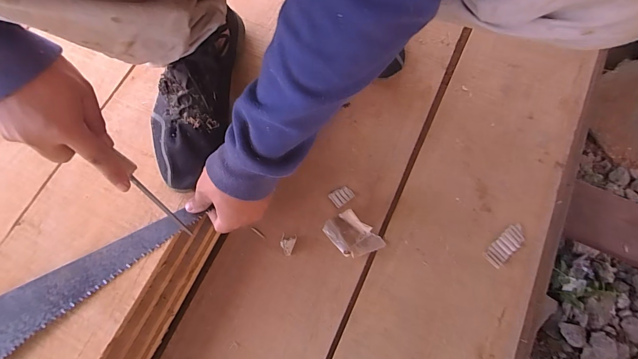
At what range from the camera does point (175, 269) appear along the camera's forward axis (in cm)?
40.5

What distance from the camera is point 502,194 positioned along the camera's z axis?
45.2 centimetres

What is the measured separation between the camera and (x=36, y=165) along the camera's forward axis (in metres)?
0.427

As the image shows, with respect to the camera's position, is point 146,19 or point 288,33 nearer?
point 288,33

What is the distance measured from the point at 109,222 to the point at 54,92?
0.582 ft

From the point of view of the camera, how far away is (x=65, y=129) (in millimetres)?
291

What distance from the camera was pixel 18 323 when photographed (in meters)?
0.360

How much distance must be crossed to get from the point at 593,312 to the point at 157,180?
58.21 inches

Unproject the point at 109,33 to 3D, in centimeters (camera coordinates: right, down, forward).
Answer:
(-17.1, -11.9, 26.8)

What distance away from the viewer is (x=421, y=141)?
485 millimetres

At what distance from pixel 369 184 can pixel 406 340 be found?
203 millimetres

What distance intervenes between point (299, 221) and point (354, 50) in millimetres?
276

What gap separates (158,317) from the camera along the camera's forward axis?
39.6 centimetres

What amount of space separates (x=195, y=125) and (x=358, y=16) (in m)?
0.256

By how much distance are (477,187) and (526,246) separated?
9.5 cm

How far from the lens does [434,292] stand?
415mm

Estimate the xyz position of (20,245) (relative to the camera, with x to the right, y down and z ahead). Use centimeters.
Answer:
(-35.8, 7.9, 39.4)

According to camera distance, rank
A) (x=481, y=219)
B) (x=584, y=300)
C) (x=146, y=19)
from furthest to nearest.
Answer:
1. (x=584, y=300)
2. (x=481, y=219)
3. (x=146, y=19)

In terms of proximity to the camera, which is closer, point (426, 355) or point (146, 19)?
point (146, 19)

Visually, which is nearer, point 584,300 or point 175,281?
point 175,281

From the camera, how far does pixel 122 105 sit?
0.455 metres

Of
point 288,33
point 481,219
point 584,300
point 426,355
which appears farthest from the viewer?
point 584,300

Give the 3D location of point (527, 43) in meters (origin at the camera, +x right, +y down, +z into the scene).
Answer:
(0.341, -0.221, 0.537)
